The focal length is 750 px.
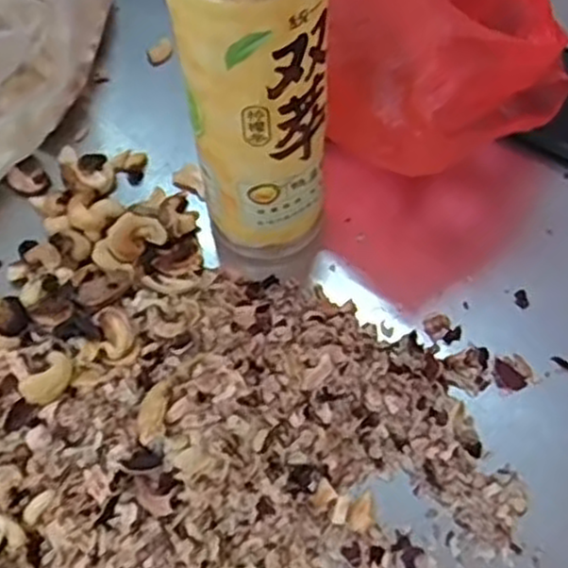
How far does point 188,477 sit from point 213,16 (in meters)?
0.18

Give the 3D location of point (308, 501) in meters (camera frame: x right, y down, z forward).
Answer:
(0.011, 0.090, 0.334)

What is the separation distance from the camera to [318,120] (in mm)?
317

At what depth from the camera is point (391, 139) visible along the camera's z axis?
34.1 cm

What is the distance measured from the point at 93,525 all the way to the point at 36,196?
0.18 meters

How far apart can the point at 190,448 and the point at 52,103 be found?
0.714 feet

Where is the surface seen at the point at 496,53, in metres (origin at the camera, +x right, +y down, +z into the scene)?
(0.097, -0.105, 0.323)

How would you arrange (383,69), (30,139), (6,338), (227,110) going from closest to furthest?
(227,110) → (383,69) → (6,338) → (30,139)

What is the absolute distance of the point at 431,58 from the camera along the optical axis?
31.3 centimetres

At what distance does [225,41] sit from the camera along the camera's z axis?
0.26 metres

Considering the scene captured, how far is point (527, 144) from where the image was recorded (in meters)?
0.43

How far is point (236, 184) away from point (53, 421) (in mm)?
126

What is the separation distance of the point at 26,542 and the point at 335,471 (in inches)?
4.89

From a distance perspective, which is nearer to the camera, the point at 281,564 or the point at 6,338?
the point at 281,564

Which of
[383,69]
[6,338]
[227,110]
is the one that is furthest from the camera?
[6,338]

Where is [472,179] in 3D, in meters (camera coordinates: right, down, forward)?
(0.112, -0.062, 0.433)

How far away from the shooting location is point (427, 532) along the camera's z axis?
33.0 centimetres

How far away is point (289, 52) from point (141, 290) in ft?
0.49

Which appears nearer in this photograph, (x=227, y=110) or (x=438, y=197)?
(x=227, y=110)

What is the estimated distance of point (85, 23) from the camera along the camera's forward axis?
0.45 m

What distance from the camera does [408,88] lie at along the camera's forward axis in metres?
0.32

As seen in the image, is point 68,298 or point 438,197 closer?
point 68,298

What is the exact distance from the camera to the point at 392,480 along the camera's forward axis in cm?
34.0
